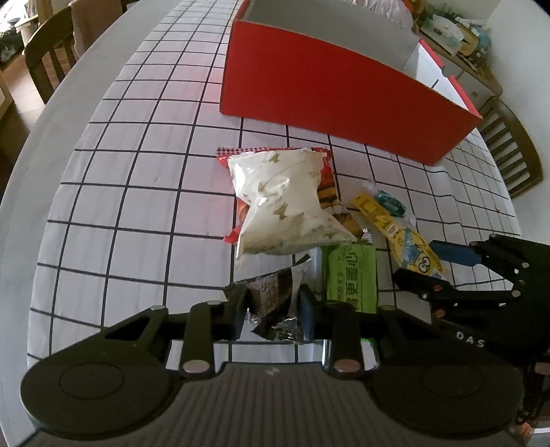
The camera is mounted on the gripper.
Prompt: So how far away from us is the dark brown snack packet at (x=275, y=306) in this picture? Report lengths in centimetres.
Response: I'd estimate 13.1cm.

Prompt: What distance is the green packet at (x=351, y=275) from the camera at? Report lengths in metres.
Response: About 0.180m from the camera.

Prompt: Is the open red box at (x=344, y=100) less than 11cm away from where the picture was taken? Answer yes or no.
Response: No

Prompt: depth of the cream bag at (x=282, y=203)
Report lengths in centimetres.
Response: The depth is 12.4cm.

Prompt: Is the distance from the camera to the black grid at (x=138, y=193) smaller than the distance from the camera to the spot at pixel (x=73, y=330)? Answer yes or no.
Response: No

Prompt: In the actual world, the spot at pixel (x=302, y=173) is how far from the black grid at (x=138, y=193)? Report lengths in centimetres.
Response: Close to 13.7cm.

